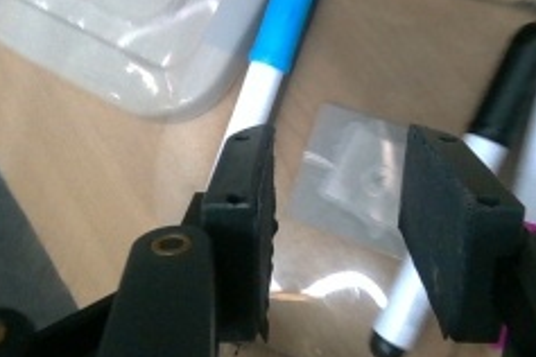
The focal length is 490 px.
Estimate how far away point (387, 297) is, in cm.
19.8
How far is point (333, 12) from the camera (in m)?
0.210
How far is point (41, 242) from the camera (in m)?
0.235
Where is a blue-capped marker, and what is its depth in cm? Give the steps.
Position in the image: (272, 50)
Edge pixels: (255, 44), (293, 56)
Apparent size = sqrt((293 - 255)**2 + (56 - 44)**2) = 40 px
Actual size ~ 1.7 cm
Depth = focal length * actual size / apparent size = 490 * 1.7 / 40 = 20.8 cm
